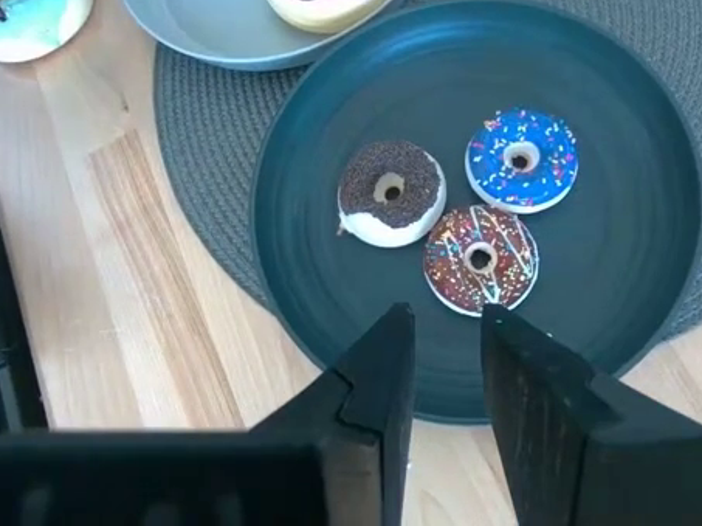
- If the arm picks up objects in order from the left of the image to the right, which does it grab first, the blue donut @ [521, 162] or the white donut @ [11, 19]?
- the white donut
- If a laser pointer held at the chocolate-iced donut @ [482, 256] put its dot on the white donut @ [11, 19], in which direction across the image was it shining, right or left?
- left
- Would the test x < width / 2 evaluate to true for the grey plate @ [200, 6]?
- yes
